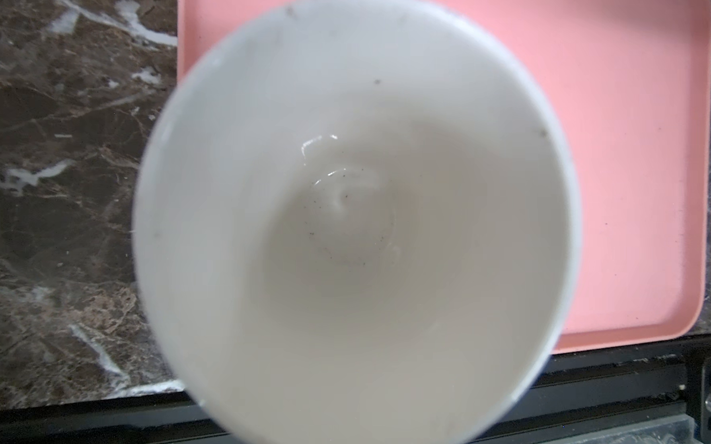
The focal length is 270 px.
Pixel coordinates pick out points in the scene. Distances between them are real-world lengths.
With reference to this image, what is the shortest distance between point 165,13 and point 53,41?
5.4 cm

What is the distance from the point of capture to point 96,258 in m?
0.141

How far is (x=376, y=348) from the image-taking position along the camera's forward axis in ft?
0.290

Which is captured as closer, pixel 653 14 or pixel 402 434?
pixel 402 434

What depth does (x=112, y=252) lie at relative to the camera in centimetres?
14.2

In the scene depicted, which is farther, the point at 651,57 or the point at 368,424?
the point at 651,57

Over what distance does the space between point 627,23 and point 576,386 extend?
0.267 meters

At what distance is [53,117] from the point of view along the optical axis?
0.135 m

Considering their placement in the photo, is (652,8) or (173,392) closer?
(173,392)

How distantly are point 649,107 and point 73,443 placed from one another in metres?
0.429

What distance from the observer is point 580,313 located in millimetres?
203

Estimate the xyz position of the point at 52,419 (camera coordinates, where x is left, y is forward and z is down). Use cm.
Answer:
(15.5, 13.8, 9.4)

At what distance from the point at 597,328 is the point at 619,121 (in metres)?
0.152

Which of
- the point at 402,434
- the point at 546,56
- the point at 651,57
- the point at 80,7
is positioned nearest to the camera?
the point at 402,434

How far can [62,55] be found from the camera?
134mm

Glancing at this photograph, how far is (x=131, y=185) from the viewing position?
0.143 m

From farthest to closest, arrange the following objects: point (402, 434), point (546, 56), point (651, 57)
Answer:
point (651, 57) → point (546, 56) → point (402, 434)

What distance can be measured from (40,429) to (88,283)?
0.069m

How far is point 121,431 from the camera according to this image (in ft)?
0.467

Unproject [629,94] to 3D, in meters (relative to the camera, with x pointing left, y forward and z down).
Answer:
(-0.215, 0.208, -0.094)

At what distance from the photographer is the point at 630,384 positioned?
21.9cm

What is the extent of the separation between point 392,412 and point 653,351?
0.961ft

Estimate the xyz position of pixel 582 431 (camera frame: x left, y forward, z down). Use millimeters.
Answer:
(-176, 208, 151)
